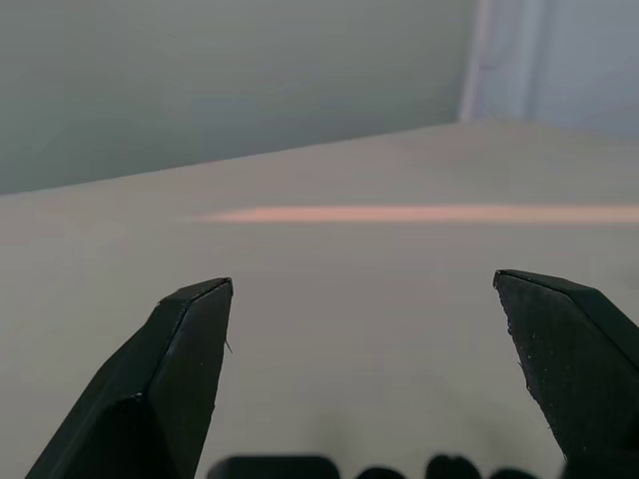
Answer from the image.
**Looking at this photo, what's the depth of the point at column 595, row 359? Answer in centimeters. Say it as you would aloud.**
Seven centimetres.

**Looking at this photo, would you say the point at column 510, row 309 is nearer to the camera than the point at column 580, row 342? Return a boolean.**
False

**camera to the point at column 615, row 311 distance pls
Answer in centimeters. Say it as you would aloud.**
Seven centimetres.

